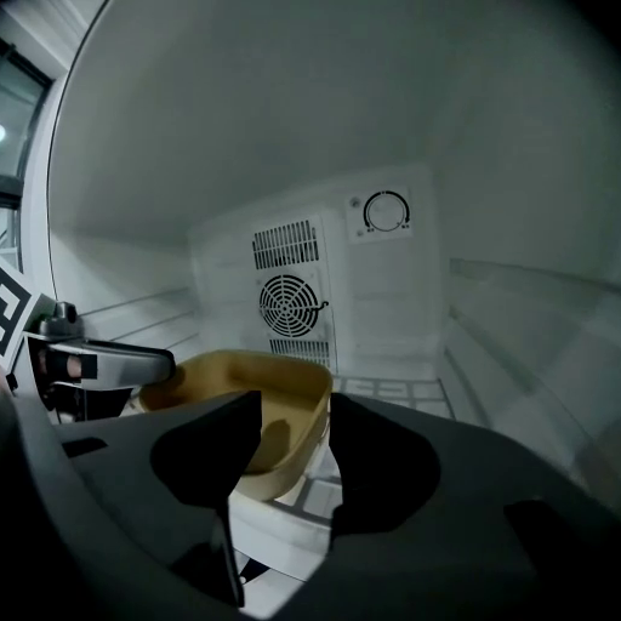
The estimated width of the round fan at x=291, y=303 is 0.084 m.
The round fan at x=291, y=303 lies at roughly 0.219 m from the camera.
